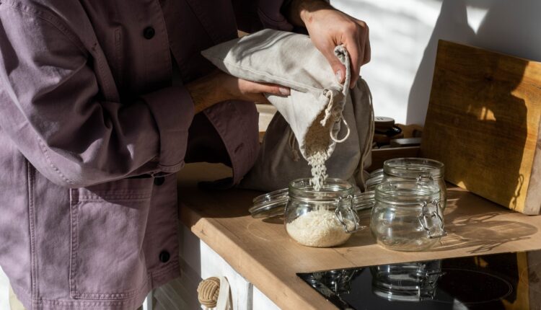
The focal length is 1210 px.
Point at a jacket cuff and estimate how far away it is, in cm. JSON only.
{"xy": [171, 124], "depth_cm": 184.6}
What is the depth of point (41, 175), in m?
1.875
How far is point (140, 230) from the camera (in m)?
1.903
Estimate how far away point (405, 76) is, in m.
2.407
